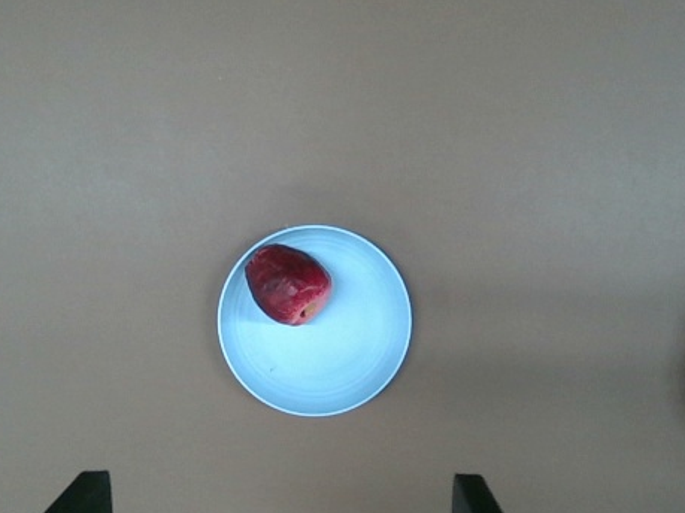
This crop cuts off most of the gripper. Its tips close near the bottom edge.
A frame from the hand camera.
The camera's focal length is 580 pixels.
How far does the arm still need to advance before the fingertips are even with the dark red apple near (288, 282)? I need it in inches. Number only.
15.2
